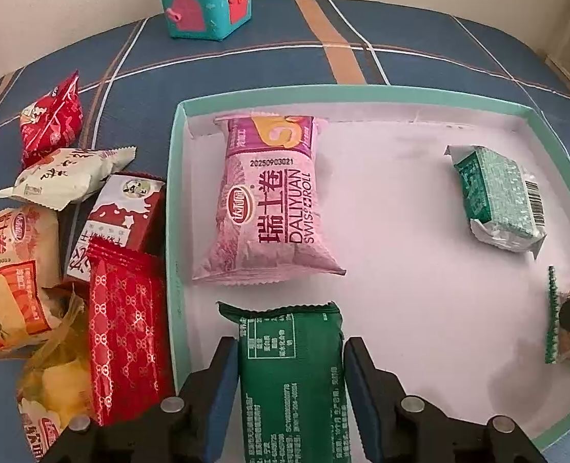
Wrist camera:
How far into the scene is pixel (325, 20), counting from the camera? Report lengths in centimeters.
The depth is 29.2 centimeters.

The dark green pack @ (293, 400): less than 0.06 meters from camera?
No.

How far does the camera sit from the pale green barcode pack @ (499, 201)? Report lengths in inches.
The pale green barcode pack @ (499, 201) sits about 5.9 inches away.

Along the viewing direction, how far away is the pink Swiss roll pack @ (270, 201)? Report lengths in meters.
It's about 0.133 meters away.

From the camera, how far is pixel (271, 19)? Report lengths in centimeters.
Pixel (271, 19) sits about 29.3 centimeters away.

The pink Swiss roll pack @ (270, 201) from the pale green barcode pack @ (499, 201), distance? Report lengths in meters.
0.129 meters

